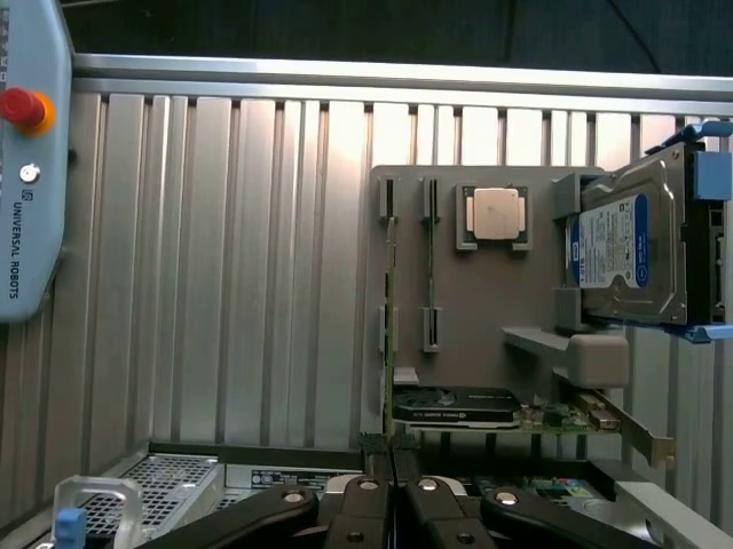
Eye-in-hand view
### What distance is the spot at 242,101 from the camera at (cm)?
That's 40.4 cm.

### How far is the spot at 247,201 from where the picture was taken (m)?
Close to 0.401 m.

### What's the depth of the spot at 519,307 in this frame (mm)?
That's 390 mm.

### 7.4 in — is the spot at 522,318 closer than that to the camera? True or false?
false

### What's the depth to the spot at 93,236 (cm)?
Looks like 40.1 cm.

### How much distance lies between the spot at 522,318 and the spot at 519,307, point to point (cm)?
Close to 1.0 cm.

